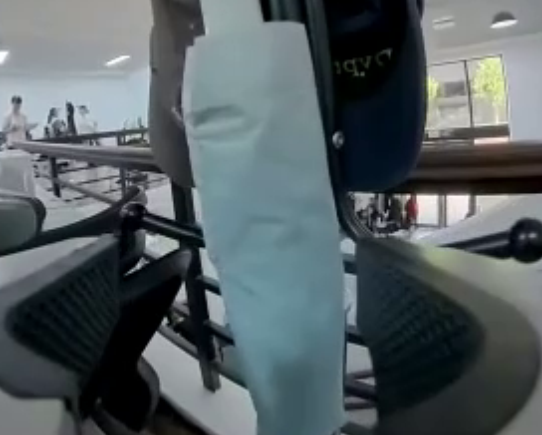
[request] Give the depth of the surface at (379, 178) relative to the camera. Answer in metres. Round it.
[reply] 0.21 m.
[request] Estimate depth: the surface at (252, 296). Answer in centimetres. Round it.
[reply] 13 cm.
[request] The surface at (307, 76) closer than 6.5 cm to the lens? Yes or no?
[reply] No.
